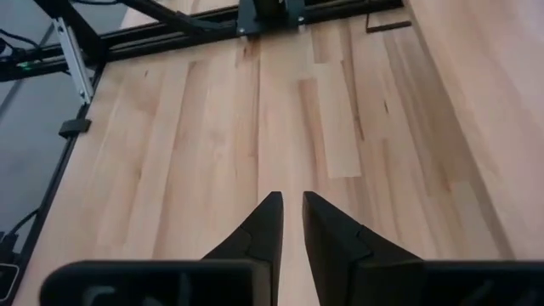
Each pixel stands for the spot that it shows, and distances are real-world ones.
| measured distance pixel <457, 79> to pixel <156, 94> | 45 cm. |
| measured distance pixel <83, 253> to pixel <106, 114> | 25 cm. |
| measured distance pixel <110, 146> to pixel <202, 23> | 28 cm. |
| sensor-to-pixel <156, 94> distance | 50 cm. |
